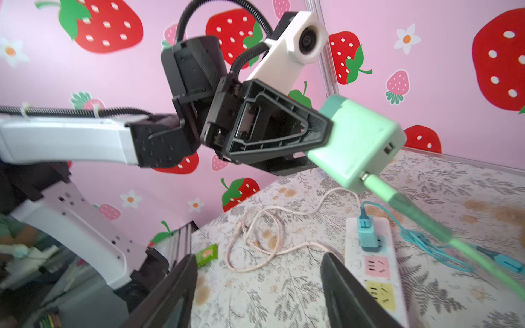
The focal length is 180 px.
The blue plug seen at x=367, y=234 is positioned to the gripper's right.
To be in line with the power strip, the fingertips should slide 190 millimeters right.
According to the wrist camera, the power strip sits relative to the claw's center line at 199 millimeters down.
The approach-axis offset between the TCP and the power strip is 132 millimeters.
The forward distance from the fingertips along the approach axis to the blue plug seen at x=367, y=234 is 160 millimeters.
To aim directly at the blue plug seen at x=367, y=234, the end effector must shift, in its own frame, down.
